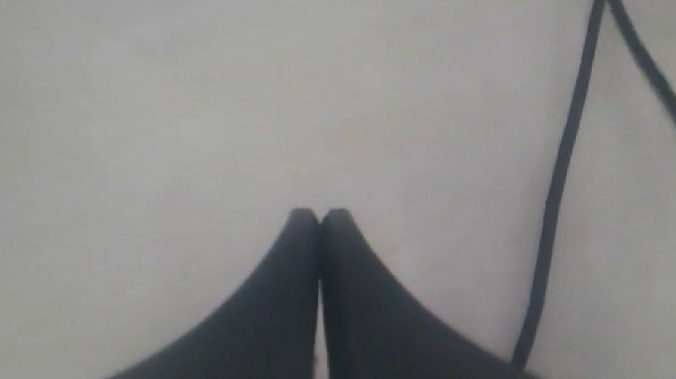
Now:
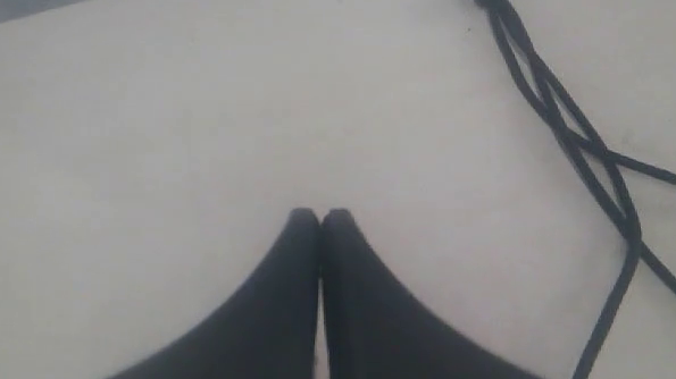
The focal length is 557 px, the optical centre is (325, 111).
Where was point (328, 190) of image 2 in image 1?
[386, 84]
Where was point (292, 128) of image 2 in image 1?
[354, 21]
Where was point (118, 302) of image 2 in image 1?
[180, 182]
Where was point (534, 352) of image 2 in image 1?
[599, 258]
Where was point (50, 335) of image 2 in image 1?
[120, 207]
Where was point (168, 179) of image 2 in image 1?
[230, 71]
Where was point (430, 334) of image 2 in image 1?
on the gripper
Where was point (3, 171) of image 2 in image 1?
[87, 62]
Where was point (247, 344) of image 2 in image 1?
on the gripper
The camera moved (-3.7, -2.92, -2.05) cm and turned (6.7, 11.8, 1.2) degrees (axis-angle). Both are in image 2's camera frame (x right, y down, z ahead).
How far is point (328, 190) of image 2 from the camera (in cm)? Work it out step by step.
In image 1: (386, 84)
Lens distortion: small
With the camera's turn undone = (386, 84) rotated by (-6.7, -11.8, -1.2) degrees = (271, 149)
Disparity in x = 271 - 328 = -57 px
Pixels from centre = 271 - 325 = -54 px
Depth = (focal length * move right - pixels from centre * move ahead) / disparity = (557 * (-3.7) - (-54) * (-2.05)) / (-57) = (-2060.9 - 110.7) / (-57) = -2171.6 / (-57) = 38.1 cm
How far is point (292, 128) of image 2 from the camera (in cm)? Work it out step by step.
In image 1: (354, 21)
Lens distortion: small
With the camera's turn undone = (354, 21) rotated by (-6.7, -11.8, -1.2) degrees = (238, 87)
Disparity in x = 238 - 292 = -54 px
Pixels from centre = 238 - 325 = -87 px
Depth = (focal length * move right - pixels from centre * move ahead) / disparity = (557 * (-3.7) - (-87) * (-2.05)) / (-54) = (-2060.9 - 178.35) / (-54) = -2239.25 / (-54) = 41.5 cm
